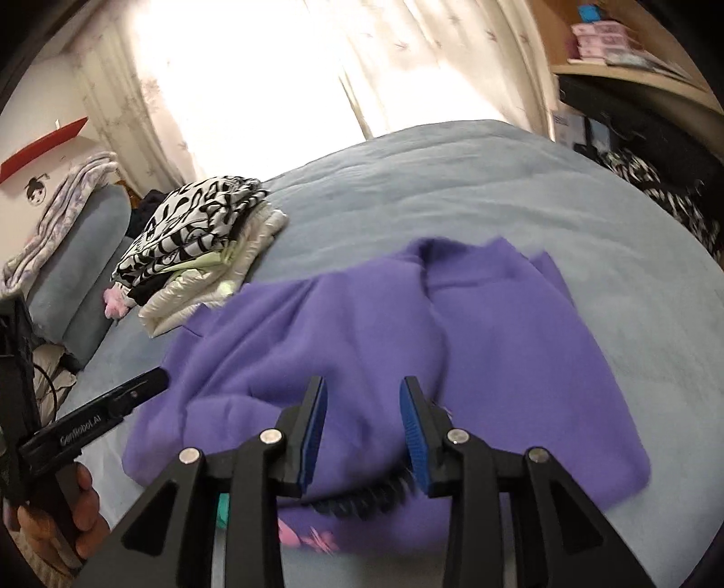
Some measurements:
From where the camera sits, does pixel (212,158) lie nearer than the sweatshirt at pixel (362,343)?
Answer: No.
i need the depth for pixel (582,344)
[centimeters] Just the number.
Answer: 16.9
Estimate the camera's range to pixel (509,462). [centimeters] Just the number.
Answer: 6.6
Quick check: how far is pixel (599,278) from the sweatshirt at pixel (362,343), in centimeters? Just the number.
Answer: 26.0
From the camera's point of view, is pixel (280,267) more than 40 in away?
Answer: No.
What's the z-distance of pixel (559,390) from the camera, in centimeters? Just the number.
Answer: 15.7
